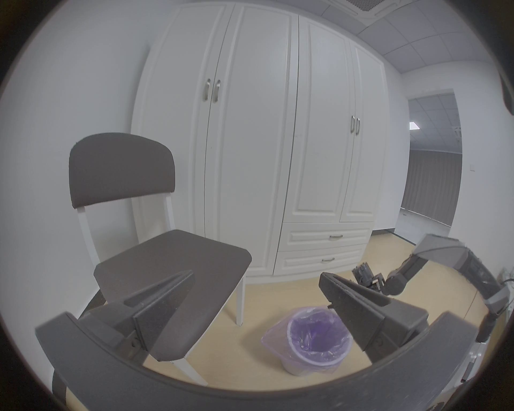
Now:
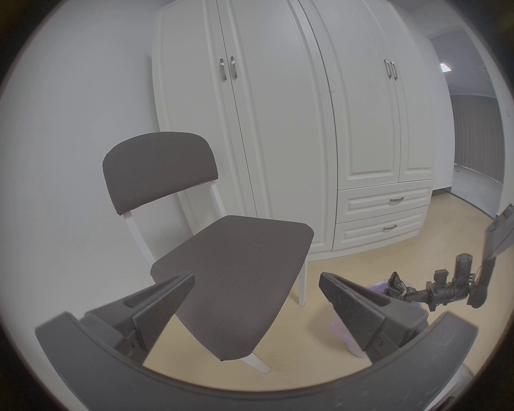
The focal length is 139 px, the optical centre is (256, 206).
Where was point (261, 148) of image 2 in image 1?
[221, 173]
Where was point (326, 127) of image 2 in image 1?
[281, 167]
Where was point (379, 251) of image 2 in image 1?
[317, 280]
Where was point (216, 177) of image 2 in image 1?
[172, 190]
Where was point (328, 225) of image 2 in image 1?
[270, 252]
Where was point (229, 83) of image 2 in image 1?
[208, 105]
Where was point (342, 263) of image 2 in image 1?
[281, 288]
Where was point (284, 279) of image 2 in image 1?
[217, 295]
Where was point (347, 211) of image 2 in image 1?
[289, 242]
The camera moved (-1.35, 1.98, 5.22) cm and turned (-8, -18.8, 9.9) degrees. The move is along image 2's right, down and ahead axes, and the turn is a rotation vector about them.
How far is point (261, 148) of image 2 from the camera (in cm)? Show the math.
Same point in image 1: (221, 173)
Lens distortion: small
With the camera's turn undone = (221, 173) rotated by (8, 18.8, -9.9) degrees = (260, 156)
Disparity in y = 156 - 148 = 8 px, too small to triangulate
Estimated depth ≈ 55.7 cm
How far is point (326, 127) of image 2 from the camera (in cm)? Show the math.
Same point in image 1: (281, 167)
Lens distortion: too large to triangulate
Estimated depth ≈ 49.7 cm
